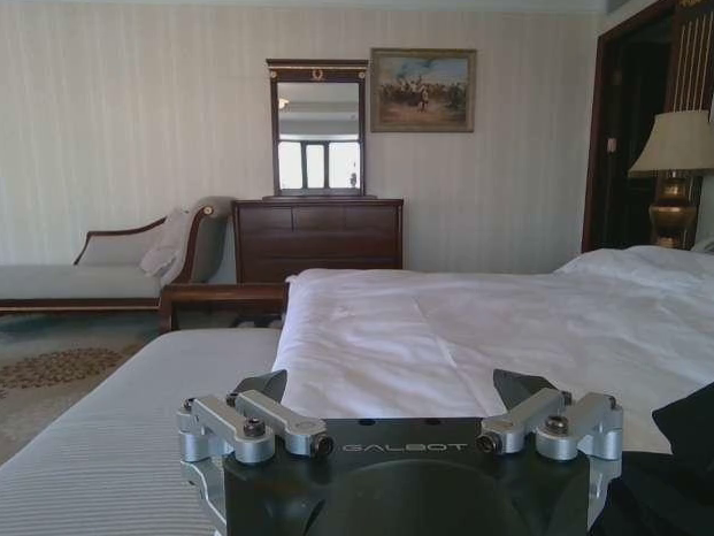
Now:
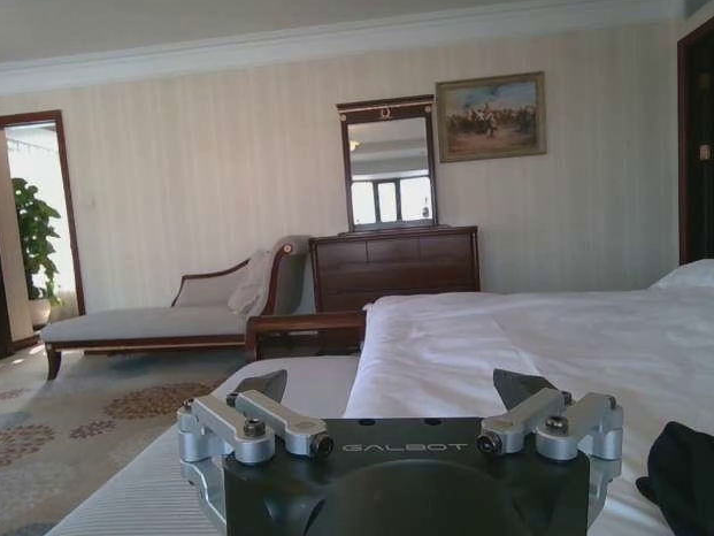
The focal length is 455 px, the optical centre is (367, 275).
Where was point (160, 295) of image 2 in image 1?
[60, 251]
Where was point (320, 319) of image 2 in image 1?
[241, 289]
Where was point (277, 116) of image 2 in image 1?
[200, 64]
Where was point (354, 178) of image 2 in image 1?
[282, 138]
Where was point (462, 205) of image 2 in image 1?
[389, 176]
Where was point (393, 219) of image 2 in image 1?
[320, 185]
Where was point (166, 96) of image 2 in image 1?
[68, 24]
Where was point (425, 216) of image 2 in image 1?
[353, 184]
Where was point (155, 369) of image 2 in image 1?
[55, 332]
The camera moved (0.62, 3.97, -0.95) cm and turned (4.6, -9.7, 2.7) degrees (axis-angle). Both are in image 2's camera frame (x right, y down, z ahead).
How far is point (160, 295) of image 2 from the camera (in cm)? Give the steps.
Match in image 1: (60, 251)
Lens distortion: small
Corrected for the turn = (60, 251) rotated by (-4.6, 9.7, -2.7) degrees = (162, 300)
Parallax in y = 300 - 295 = 5 px, too small to triangulate
Depth by eye ≈ 383.7 cm
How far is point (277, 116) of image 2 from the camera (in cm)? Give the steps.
Match in image 1: (200, 64)
Lens distortion: small
Corrected for the turn = (200, 64) rotated by (-4.6, 9.7, -2.7) degrees = (279, 121)
Parallax in y = 121 - 116 = 5 px, too small to triangulate
Depth by eye ≈ 361.6 cm
